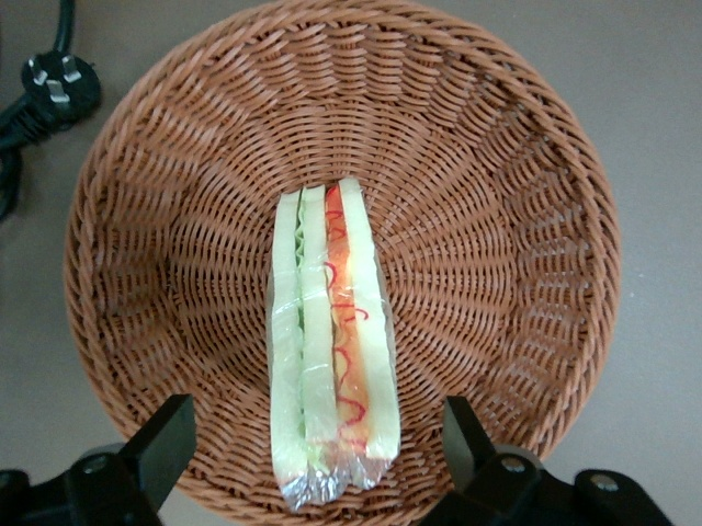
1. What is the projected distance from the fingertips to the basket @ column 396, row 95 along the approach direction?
108 mm
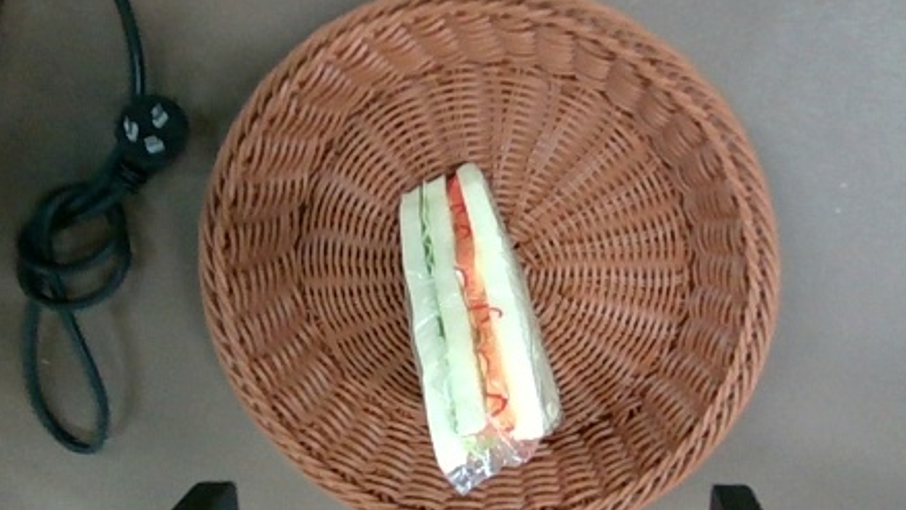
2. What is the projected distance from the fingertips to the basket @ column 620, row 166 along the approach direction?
273 mm
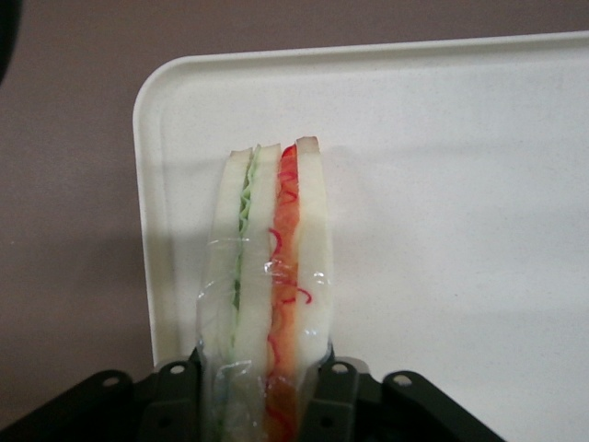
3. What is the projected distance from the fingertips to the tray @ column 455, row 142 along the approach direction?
50 mm
